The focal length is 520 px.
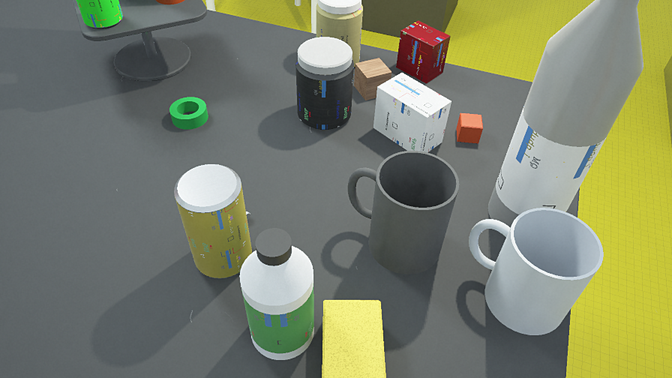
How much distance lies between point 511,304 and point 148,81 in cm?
63.9

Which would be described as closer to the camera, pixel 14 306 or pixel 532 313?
pixel 532 313

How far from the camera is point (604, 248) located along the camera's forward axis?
1431 mm

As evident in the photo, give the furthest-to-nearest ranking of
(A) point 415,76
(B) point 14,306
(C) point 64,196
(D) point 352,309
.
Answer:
(A) point 415,76 → (C) point 64,196 → (B) point 14,306 → (D) point 352,309

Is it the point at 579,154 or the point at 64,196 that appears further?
the point at 64,196

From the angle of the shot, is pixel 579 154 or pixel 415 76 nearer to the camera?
pixel 579 154

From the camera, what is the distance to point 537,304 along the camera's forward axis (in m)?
0.50

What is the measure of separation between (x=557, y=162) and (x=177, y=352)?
1.426ft

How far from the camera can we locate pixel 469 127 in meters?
0.73

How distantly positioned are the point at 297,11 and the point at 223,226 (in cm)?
195.0

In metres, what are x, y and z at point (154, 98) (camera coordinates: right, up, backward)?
(-0.282, 0.140, -0.802)

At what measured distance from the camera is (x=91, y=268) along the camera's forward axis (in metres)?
0.59

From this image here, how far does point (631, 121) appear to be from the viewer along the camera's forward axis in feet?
5.96

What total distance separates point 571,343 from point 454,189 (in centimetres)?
89.7

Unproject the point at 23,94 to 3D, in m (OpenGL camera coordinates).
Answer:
(-0.484, 0.146, -0.800)

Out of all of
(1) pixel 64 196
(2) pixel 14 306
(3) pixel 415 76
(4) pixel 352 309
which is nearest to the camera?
(4) pixel 352 309

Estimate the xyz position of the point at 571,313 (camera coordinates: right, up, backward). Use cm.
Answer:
(58.9, -31.2, -129.0)

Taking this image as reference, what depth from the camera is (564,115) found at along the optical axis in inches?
19.53

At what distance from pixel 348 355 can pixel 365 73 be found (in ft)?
1.49

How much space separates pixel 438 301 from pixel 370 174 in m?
0.16

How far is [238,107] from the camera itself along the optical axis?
79.2 centimetres

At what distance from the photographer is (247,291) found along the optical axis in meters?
0.45

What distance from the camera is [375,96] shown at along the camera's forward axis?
814 millimetres
